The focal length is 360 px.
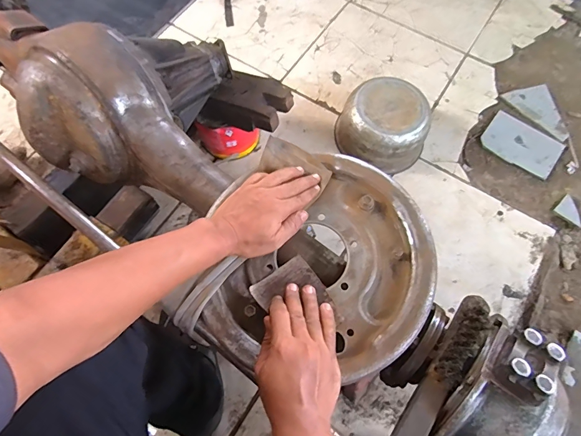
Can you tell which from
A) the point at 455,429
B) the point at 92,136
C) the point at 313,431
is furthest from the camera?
the point at 92,136

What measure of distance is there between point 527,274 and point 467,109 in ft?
1.515

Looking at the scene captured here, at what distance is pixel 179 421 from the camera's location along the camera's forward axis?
0.598m

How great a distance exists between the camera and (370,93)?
862mm

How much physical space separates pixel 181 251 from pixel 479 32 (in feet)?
3.794

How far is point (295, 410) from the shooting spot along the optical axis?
349mm

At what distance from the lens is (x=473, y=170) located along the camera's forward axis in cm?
92.7

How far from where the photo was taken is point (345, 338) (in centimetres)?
42.8

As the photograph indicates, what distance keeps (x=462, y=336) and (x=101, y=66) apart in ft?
1.912

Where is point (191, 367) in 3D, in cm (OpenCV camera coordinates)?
(-16.1, 24.4, 59.1)

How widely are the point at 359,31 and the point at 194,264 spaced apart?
98.5cm

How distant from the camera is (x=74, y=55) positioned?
0.493m

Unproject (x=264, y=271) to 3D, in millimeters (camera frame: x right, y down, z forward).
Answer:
(-34, 70, 470)

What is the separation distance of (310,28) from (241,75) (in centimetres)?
45.8

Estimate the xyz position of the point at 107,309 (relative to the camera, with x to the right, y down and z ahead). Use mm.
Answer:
(-159, 80, 315)

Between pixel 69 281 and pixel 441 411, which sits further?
pixel 441 411

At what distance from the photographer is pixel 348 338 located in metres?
0.429

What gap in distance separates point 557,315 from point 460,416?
1.872 ft

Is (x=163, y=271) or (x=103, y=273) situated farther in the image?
(x=163, y=271)

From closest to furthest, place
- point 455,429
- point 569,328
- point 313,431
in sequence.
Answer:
1. point 313,431
2. point 455,429
3. point 569,328

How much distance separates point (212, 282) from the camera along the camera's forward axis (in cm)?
45.2

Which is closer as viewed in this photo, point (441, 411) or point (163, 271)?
point (163, 271)

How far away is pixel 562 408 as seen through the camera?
39.5 centimetres
